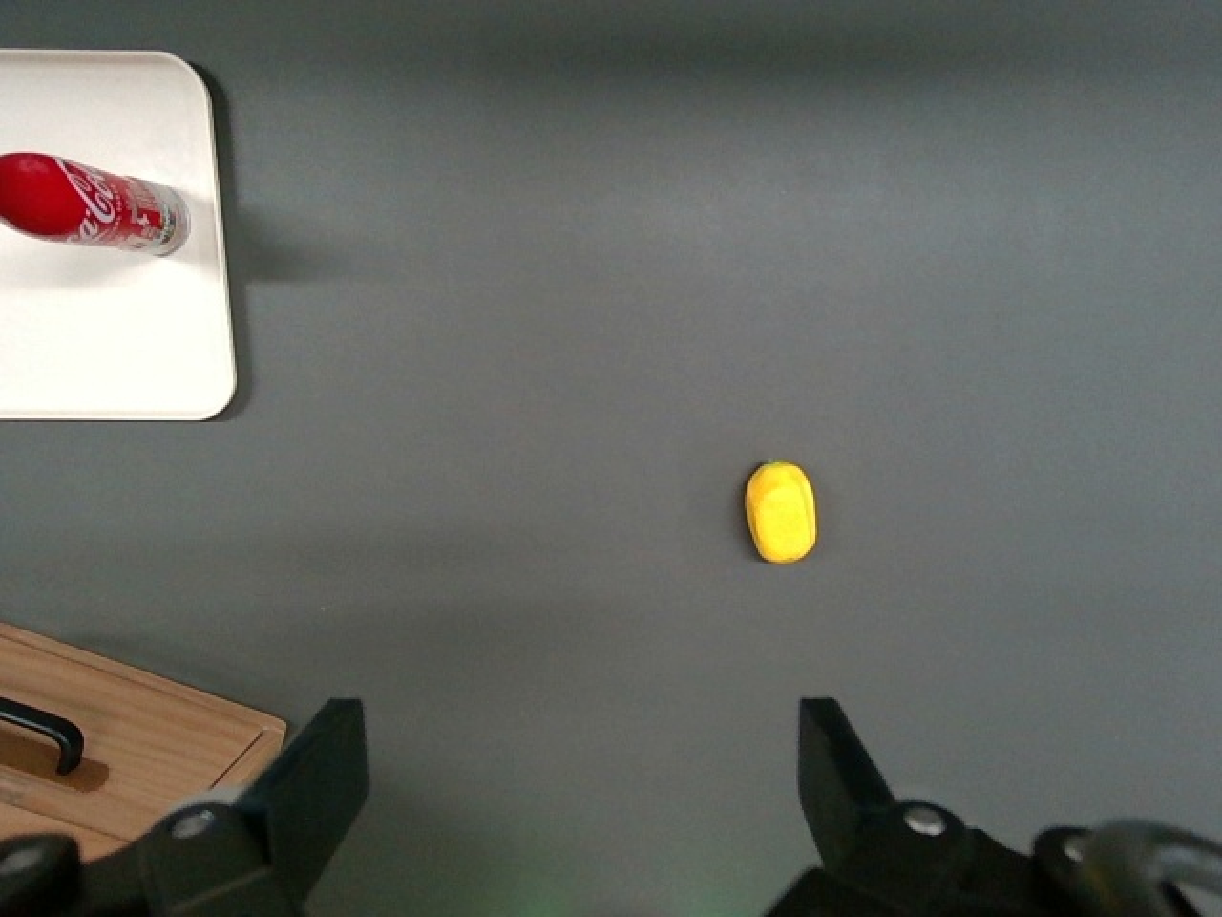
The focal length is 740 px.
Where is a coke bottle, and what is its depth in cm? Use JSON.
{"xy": [88, 205], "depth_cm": 44.9}
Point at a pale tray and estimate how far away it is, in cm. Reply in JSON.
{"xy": [115, 325], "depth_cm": 56.1}
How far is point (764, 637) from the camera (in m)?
0.61
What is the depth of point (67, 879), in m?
0.09
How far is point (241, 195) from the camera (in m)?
0.54
